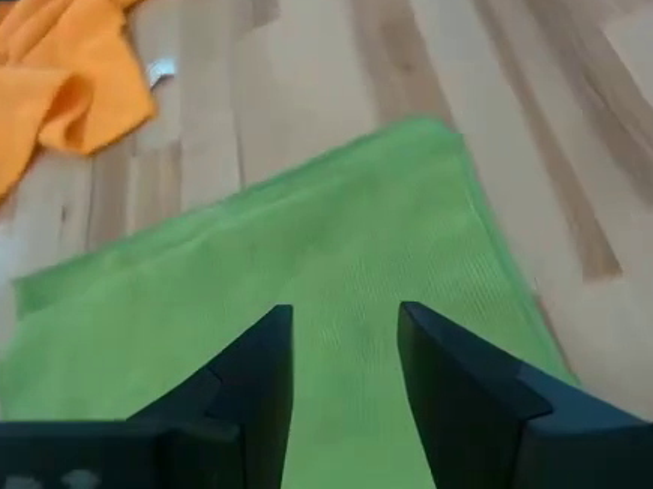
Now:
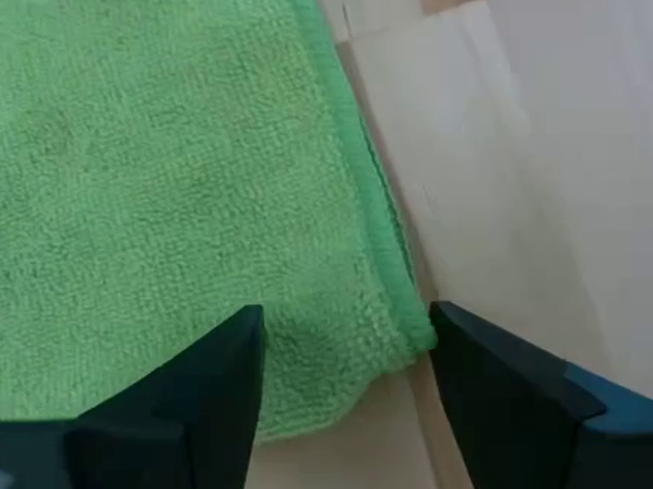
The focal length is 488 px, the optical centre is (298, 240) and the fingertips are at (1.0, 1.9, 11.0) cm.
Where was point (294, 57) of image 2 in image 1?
[509, 306]
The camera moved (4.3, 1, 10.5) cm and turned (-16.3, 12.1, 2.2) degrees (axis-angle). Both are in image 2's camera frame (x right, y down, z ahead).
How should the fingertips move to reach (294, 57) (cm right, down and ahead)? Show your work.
Same point in image 1: (509, 306)
Lens distortion: small
Corrected for the turn = (509, 306) rotated by (16.3, -12.1, -2.2) degrees = (395, 160)
Shift in y = 160 - 57 = 103 px
Pixels from centre = 160 - 240 = -80 px
Depth = (focal length * move down - pixels from centre * move ahead) / shift = (488 * 1 - (-80) * 10.5) / 103 = (488 - (-840)) / 103 = 1328 / 103 = 12.9 cm
Right of the camera = (x - centre x) * depth / focal length = (294 - 298) * 12.9 / 488 = -0.1 cm
Down from the camera = (y - centre y) * depth / focal length = (57 - 240) * 12.9 / 488 = -4.8 cm
From the fingertips = (right, down, depth) - fingertips = (-0.1, -4.8, 12.9) - (1.0, 1.9, 11.0) = (-1.1, -6.7, 1.9) cm
Between the fingers? no
